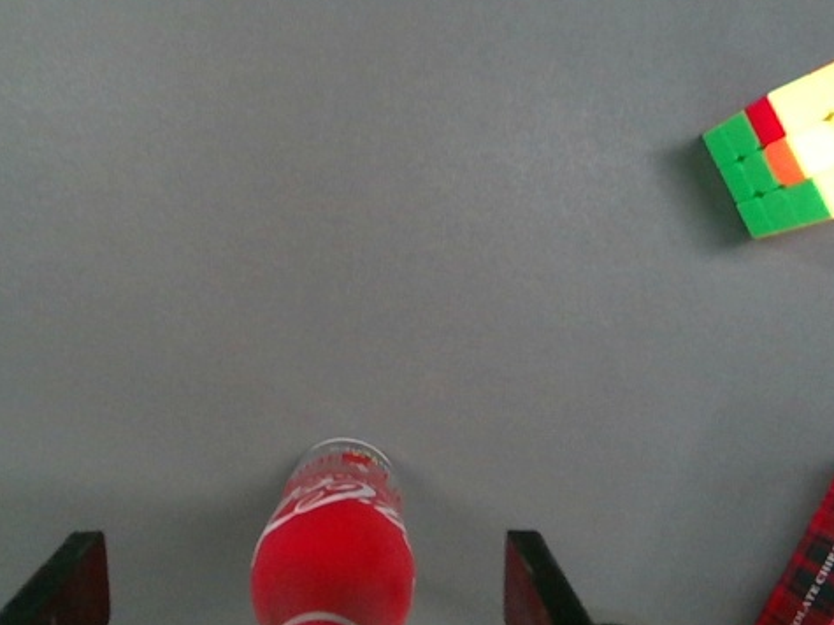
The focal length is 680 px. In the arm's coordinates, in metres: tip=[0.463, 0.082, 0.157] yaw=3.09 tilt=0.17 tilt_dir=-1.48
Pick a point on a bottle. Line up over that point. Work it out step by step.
Bottle: pixel (334, 567)
Going straight down, the gripper lands at: (324, 466)
Error right in the picture ≈ 0.006 m
Error up in the picture ≈ -0.017 m
Picture right, in the arm's axes = (cos(yaw), sin(yaw)) = (cos(3.09), sin(3.09)) = (-0.999, 0.052)
Picture up, in the arm's axes = (-sin(yaw), cos(yaw)) = (-0.052, -0.999)
Move = error right × picture right + error up × picture up = 0.006 × (-0.999, 0.052) + (-0.017) × (-0.052, -0.999) = (-0.005, 0.017) m
Target = tip + move = (0.463, 0.082) + (-0.005, 0.017) = (0.458, 0.099) m
Distance to move = √((-0.005)² + 0.017²) = 0.018 m
Lined up before moving (within 0.02 m)? 0.018 < 0.02, so yes
